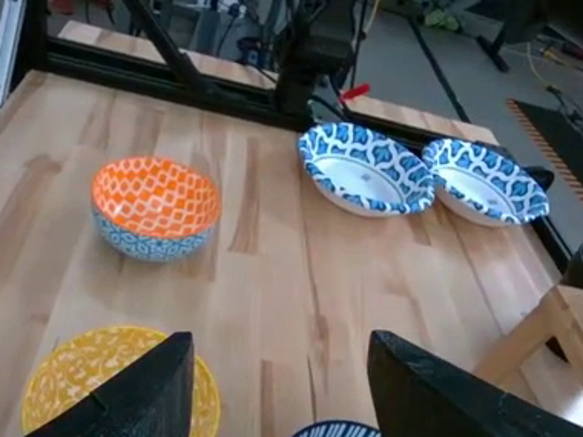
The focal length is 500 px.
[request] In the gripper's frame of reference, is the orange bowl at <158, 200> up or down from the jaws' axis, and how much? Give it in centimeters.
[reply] Down by 5 cm.
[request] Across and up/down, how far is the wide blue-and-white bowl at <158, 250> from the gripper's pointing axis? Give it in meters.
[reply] Left by 0.09 m, then down by 0.08 m.
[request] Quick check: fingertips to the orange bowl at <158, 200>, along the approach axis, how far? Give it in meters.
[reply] 0.42 m.
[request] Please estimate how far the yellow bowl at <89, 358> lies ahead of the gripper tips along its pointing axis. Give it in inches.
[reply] 8 in.
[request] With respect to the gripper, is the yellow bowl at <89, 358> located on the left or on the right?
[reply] Left.
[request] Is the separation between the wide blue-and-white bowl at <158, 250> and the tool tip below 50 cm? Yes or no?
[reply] Yes.
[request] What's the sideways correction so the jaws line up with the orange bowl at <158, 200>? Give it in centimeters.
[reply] Left by 10 cm.
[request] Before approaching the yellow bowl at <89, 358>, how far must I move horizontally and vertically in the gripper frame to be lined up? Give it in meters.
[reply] Left by 0.12 m, then down by 0.12 m.
